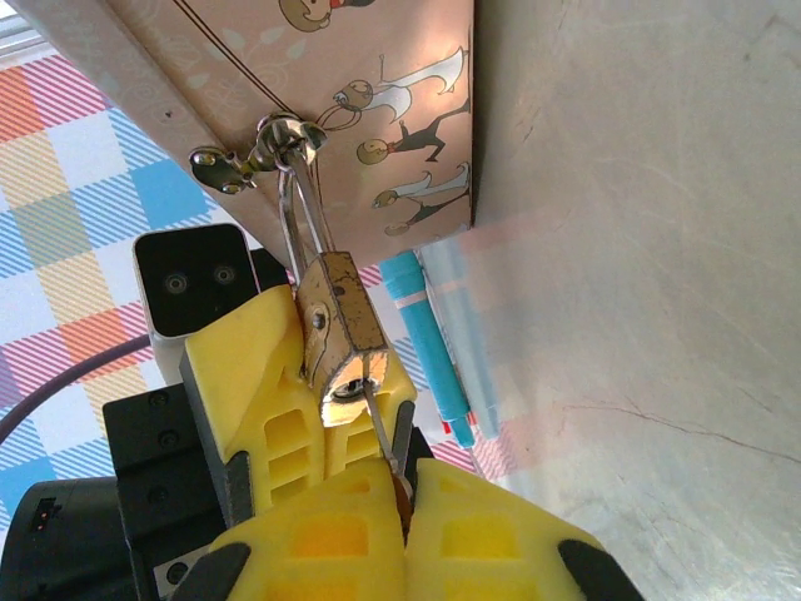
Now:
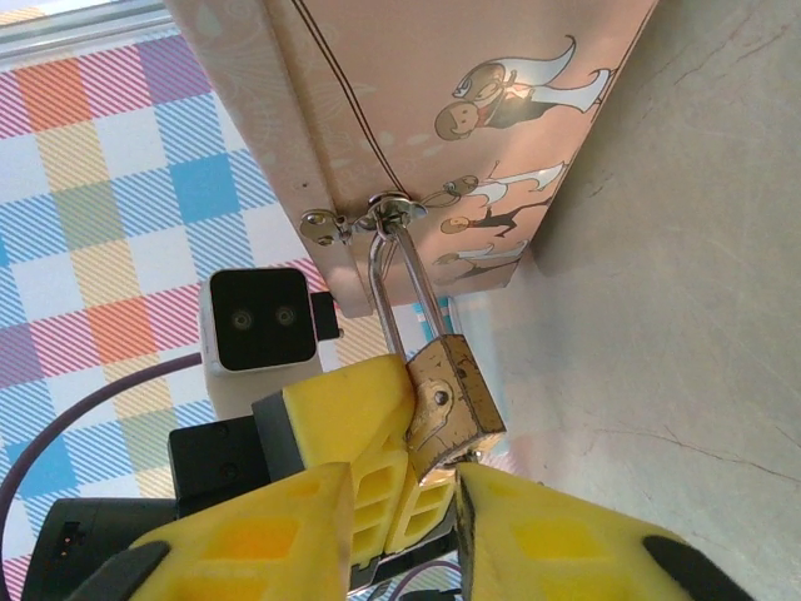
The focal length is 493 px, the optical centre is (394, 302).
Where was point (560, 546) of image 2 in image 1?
on the gripper
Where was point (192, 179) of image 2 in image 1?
[155, 184]
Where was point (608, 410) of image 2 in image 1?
[572, 383]
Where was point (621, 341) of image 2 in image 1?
[574, 304]
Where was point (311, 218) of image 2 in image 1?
moved
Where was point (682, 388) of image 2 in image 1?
[638, 352]
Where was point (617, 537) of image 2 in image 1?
on the gripper
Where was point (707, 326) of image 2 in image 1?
[654, 273]
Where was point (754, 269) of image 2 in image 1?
[695, 192]
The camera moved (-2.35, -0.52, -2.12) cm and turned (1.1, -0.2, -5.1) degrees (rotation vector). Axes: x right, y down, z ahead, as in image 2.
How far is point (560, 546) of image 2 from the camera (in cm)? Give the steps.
Same point in image 1: it moves with the camera, so can't triangulate
Depth by eye: about 7.2 cm
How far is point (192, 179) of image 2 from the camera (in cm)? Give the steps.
Same point in image 1: (155, 184)
Lens distortion: small
Without the rotation = (155, 184) rotated by (-1.1, 0.2, 5.1) degrees = (169, 174)
Disparity in x = 169 - 192 = -23 px
Pixels from centre = 169 - 394 = -225 px
Depth = (focal length * move right - pixels from centre * move ahead) / disparity = (493 * (-2.35) - (-225) * (-2.12)) / (-23) = (-1158.55 - 477) / (-23) = -1635.55 / (-23) = 71.1 cm
